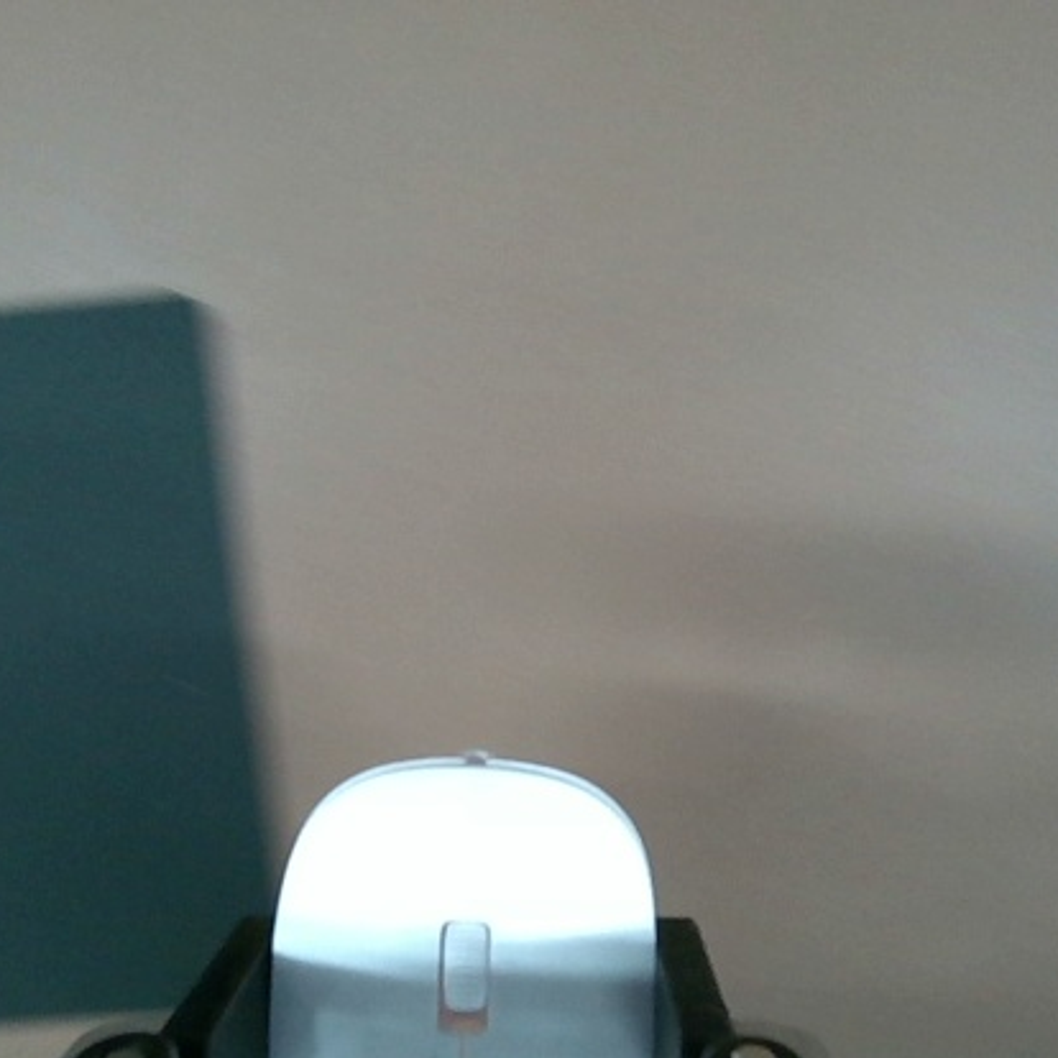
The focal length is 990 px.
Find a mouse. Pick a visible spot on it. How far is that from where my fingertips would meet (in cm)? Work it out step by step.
Where the fingertips would meet: at (464, 998), depth ~ 16.4 cm
Mouse: at (463, 913), depth ~ 14.2 cm
Forward = object depth - fingertip depth = 14.2 - 16.4 = -2.2 cm
Right of the fingertips ~ 0.1 cm
Down from the fingertips ~ -2.1 cm
Total distance = sqrt(forward**2 + right**2 + down**2) = sqrt((-2.2)**2 + 0.1**2 + (-2.1)**2) = 3.0 cm
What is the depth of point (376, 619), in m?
0.276
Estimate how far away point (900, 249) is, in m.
0.260
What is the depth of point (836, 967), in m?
0.296
